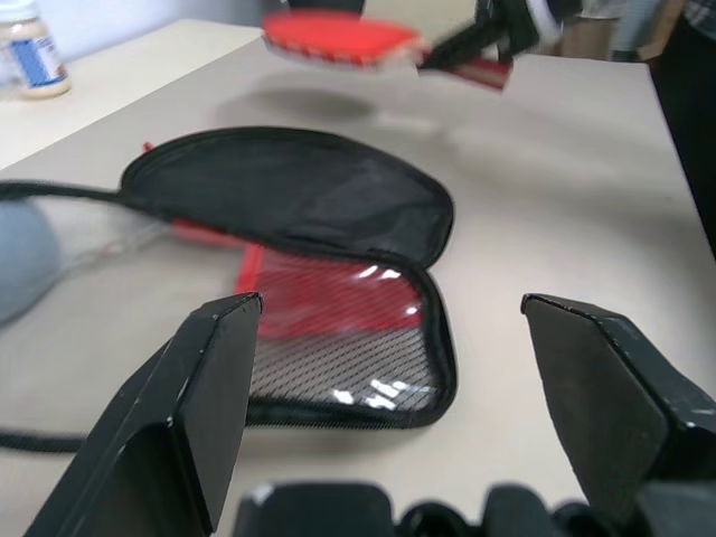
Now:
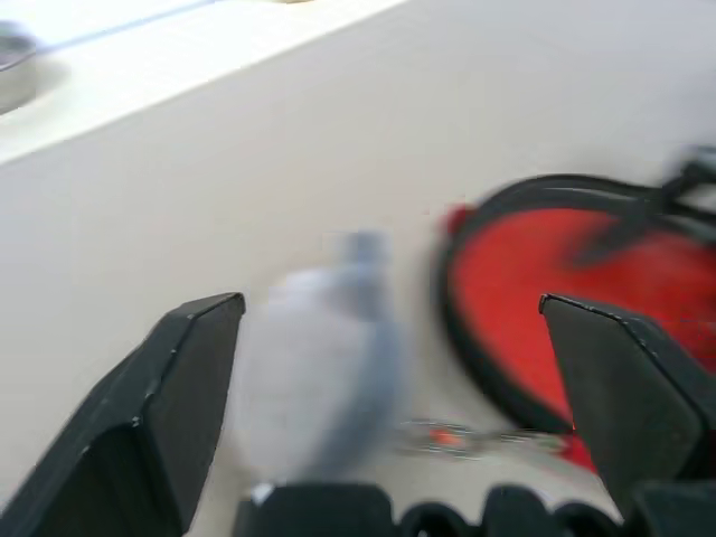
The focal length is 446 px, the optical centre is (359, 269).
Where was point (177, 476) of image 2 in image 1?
on the gripper
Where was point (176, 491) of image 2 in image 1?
on the gripper
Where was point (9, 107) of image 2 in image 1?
out of view
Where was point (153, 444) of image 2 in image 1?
on the gripper
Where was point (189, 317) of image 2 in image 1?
on the gripper
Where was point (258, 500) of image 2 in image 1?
on the gripper
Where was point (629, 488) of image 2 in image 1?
on the gripper
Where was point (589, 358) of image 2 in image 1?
on the gripper
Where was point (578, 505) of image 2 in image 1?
on the gripper
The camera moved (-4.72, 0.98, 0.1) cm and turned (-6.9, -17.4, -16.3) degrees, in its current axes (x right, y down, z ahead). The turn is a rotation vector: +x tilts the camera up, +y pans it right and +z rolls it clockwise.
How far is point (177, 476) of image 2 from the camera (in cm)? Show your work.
Same point in image 1: it moves with the camera, so can't triangulate
Depth by eye ≈ 6.6 cm
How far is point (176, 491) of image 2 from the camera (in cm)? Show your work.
Same point in image 1: it moves with the camera, so can't triangulate
Depth by eye ≈ 6.5 cm
